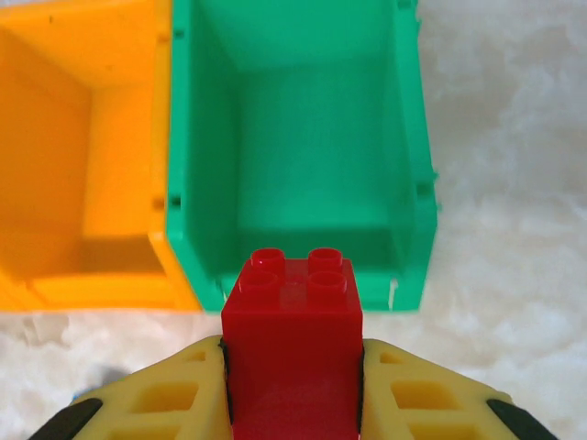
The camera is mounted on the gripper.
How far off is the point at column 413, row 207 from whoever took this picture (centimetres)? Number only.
15.6

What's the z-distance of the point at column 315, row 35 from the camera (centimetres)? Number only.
22.5

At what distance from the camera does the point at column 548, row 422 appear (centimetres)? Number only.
20.0

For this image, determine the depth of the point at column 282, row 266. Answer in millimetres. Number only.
97

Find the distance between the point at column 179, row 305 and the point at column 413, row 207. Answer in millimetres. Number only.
141

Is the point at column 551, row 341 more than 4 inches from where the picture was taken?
Yes

